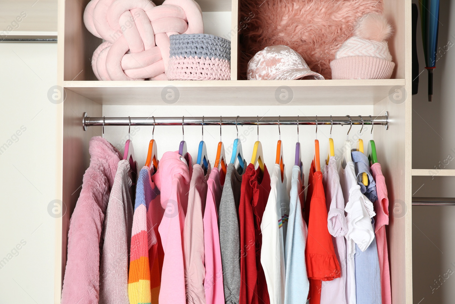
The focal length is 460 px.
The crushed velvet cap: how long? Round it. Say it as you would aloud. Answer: Twenty-four centimetres
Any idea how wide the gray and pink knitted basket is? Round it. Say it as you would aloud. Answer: Eighteen centimetres
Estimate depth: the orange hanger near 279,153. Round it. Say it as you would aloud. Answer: One hundred forty-three centimetres
